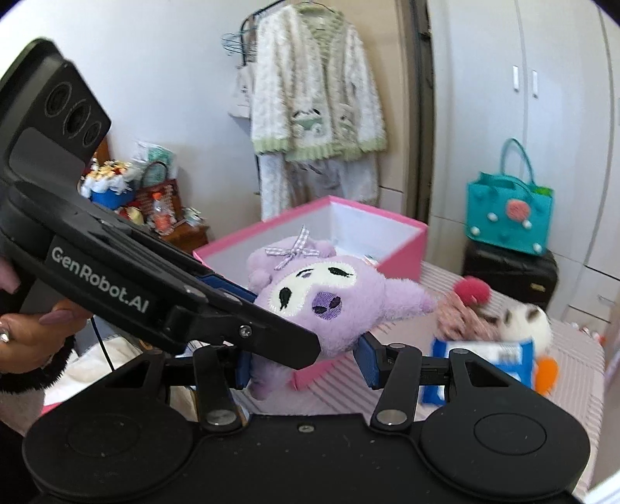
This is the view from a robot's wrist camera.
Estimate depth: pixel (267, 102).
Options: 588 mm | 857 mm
857 mm
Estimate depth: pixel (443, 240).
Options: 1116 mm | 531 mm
1116 mm
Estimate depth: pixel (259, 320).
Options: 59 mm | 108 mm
108 mm
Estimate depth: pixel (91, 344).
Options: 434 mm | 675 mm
675 mm
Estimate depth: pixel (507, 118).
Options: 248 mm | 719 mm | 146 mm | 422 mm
719 mm
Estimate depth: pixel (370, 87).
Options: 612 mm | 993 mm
993 mm
